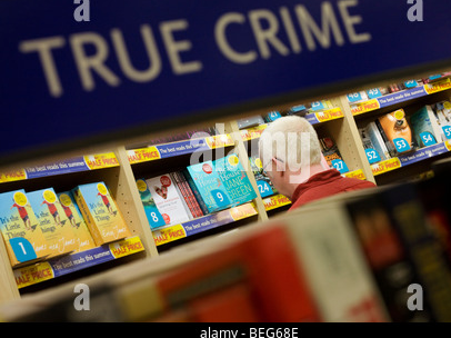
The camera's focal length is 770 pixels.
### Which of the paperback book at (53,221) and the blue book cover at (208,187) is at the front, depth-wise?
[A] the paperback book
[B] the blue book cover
A

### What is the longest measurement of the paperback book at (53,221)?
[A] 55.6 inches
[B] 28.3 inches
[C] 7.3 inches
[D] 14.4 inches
C

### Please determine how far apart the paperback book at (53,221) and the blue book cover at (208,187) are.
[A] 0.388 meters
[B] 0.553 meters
B

